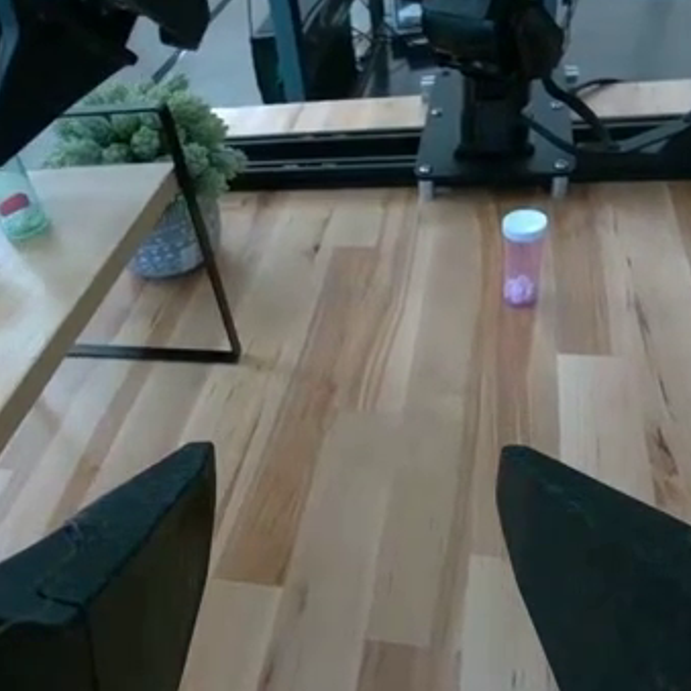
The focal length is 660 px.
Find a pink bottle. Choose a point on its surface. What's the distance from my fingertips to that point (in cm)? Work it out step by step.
Where the fingertips would meet: at (371, 478), depth ≈ 11.0 cm
Pink bottle: at (524, 221), depth ≈ 41.2 cm
Forward = object depth - fingertip depth = 41.2 - 11.0 = 30.2 cm
Right of the fingertips ≈ 12.4 cm
Down from the fingertips ≈ -10.7 cm
Straight-line distance = sqrt(forward^2 + right^2 + down^2) = sqrt(30.2^2 + 12.4^2 + (-10.7)^2) = 34.4 cm
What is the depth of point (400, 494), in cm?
35.3
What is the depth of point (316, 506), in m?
0.357
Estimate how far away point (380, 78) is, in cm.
236.7
